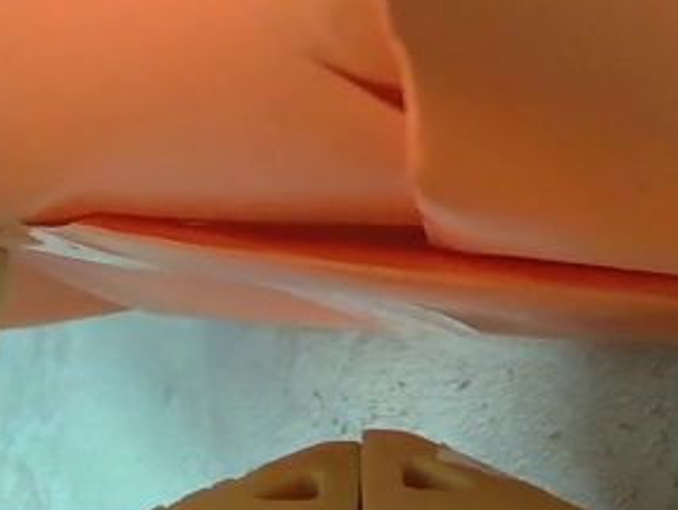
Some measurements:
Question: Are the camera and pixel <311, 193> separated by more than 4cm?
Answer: Yes

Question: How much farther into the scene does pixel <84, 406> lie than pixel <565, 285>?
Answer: Around 17.3cm

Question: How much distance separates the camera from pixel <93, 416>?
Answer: Around 22.6cm

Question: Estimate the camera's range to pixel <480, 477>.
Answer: Around 8.4cm

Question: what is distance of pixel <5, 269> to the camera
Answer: Around 12.0cm

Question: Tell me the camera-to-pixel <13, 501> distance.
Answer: Around 26.3cm

